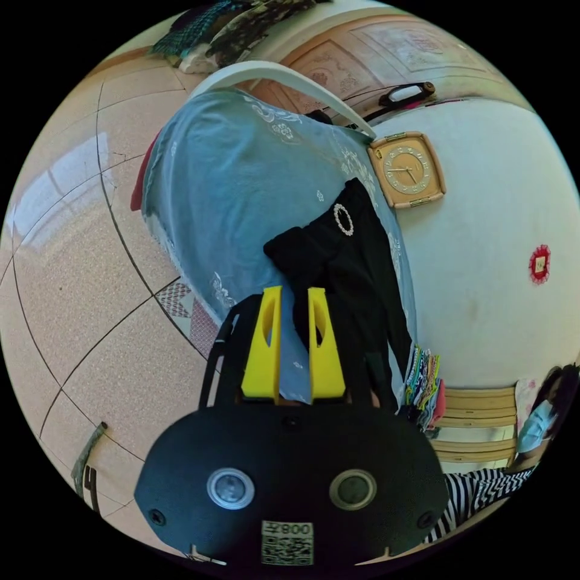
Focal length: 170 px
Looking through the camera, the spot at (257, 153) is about 23.3 cm away.
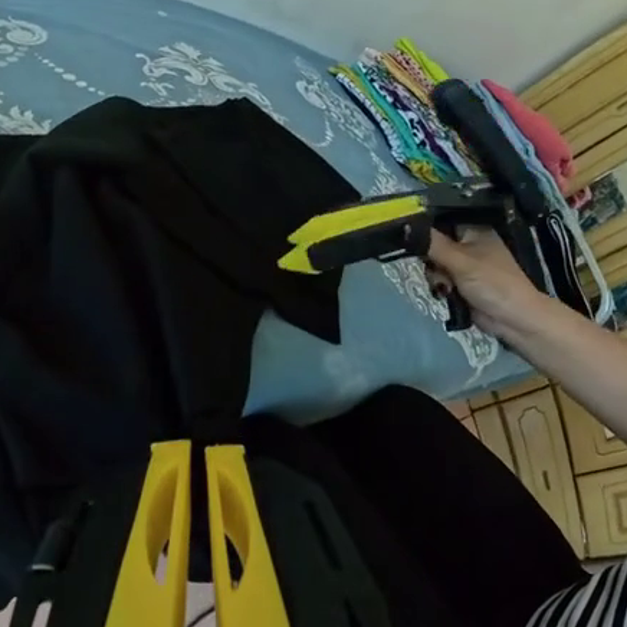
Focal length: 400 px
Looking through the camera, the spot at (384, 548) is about 35.5 cm away.
